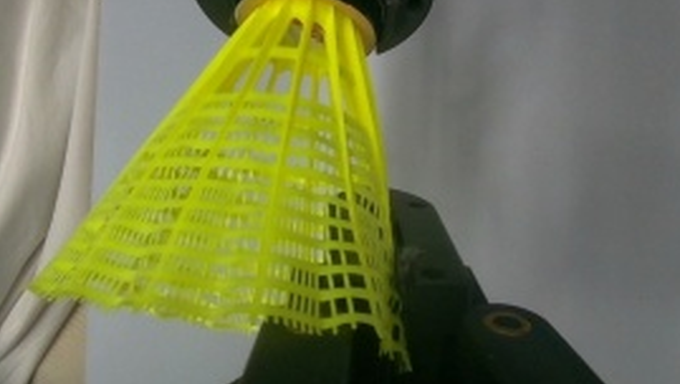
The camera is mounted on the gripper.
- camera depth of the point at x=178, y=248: 7.0cm
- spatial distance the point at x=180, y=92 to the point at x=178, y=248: 14.9cm
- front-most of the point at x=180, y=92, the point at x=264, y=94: the point at x=264, y=94
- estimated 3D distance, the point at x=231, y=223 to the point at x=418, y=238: 3.0cm
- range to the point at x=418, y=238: 8.5cm
